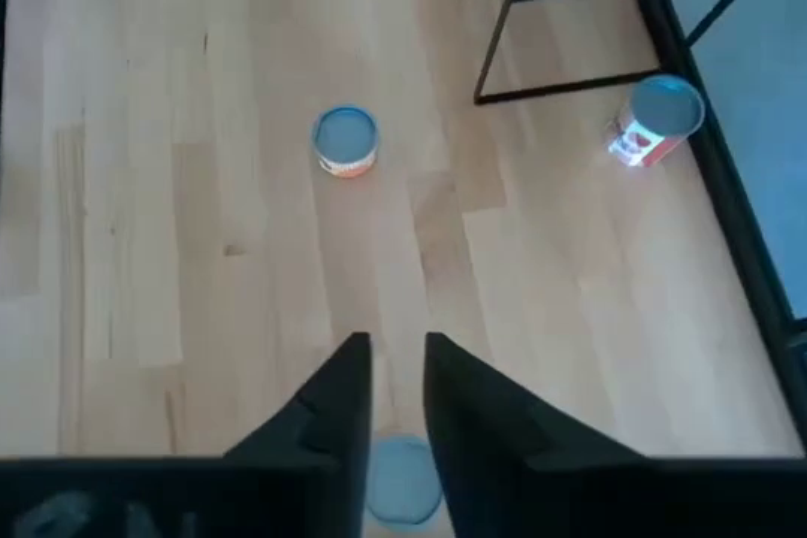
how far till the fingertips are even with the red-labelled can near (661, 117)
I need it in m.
0.354
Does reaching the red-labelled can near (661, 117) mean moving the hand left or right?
right
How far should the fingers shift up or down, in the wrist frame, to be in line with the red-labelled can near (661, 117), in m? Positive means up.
0.029
